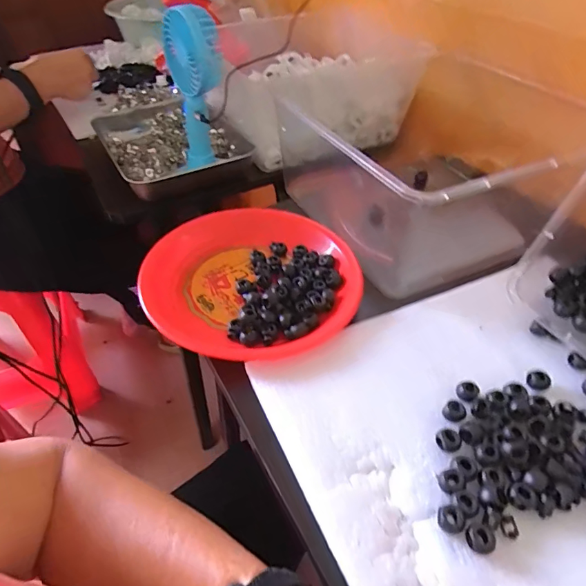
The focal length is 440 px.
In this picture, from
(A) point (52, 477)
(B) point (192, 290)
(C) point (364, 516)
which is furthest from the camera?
(B) point (192, 290)

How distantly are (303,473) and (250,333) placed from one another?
13.6cm

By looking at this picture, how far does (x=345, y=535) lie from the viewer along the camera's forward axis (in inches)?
12.21

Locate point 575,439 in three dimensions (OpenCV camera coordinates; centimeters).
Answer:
(21.4, 11.1, 36.5)

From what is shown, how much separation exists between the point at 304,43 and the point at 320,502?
760 millimetres

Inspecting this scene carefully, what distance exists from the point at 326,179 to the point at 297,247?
0.156 m

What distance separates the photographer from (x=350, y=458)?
0.347 m

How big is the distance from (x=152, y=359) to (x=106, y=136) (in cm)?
74.6

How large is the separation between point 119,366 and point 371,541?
113.5cm

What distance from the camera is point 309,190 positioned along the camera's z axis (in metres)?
0.621

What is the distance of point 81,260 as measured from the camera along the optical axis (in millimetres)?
866

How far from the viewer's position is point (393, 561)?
11.87 inches

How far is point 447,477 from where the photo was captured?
333mm

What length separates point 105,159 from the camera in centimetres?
75.0

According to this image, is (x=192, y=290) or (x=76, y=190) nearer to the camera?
(x=192, y=290)

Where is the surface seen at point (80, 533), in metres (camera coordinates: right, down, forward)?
(-0.135, 0.153, 0.272)

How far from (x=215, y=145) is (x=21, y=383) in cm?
74.9

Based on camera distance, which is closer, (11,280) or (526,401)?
(526,401)

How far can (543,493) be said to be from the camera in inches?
12.83

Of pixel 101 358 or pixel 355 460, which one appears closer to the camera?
pixel 355 460

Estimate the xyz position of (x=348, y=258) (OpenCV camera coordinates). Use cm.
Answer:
(5.9, -3.9, 49.9)

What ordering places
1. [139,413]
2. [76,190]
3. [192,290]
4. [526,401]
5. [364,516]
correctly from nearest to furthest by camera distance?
[364,516] → [526,401] → [192,290] → [76,190] → [139,413]

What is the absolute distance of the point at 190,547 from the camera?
0.275m
